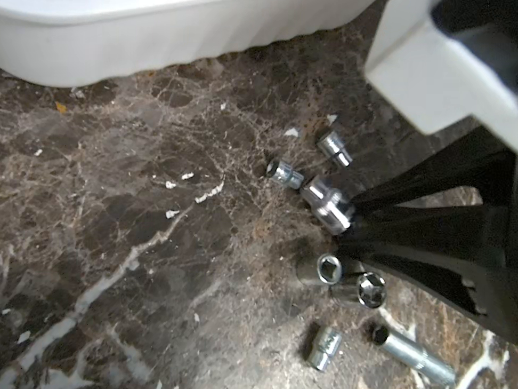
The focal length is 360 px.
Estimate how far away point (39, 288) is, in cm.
14.3
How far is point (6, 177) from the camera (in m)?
0.15
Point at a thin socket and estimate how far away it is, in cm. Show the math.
Location: (397, 344)
Edges: (373, 329), (455, 381)
Apparent span = √((455 − 373)² + (381 − 329)²) = 97 px
True span ≈ 5.2 cm
Distance = focal length × true span ÷ apparent span = 360 × 5.2 ÷ 97 = 19.3 cm
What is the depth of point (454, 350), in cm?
20.0
